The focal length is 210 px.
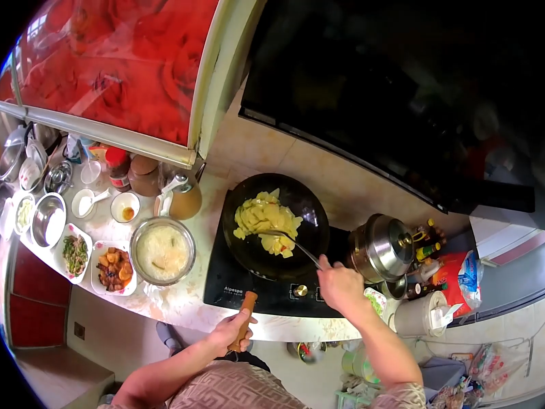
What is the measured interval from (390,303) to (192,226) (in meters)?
0.868

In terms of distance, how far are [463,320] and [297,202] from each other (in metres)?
0.895

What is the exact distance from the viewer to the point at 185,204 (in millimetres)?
624

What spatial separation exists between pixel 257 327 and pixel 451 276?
79.3cm

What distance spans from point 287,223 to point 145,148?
1.709ft

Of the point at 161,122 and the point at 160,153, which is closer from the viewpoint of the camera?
the point at 161,122

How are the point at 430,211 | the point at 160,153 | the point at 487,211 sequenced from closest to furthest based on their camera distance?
the point at 160,153, the point at 487,211, the point at 430,211

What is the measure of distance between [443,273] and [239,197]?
0.897 meters

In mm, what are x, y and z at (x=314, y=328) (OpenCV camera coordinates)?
(137, 430, 626)

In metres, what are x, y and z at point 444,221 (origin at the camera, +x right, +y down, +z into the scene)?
(0.876, 0.088, 0.806)

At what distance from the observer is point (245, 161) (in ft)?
2.347

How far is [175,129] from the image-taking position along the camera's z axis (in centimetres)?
17.7

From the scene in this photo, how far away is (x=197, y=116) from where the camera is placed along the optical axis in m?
0.164

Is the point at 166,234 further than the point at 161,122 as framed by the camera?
Yes

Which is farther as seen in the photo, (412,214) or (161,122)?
(412,214)

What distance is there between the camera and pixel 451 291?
571mm

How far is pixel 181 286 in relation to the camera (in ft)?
1.833

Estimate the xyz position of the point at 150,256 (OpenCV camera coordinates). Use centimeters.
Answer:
(-37.0, 15.3, 54.0)

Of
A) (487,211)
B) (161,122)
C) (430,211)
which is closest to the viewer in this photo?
(161,122)

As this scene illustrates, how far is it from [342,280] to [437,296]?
61.9 centimetres

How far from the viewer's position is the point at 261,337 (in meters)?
0.570

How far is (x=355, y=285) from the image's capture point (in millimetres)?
355

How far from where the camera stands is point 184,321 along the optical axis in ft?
1.698
